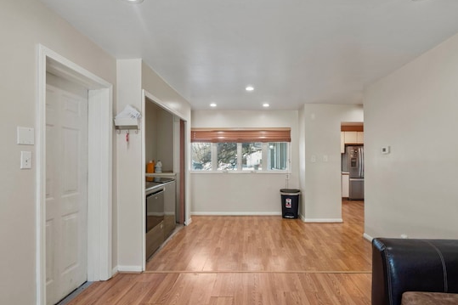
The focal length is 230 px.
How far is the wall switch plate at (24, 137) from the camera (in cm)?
147.7
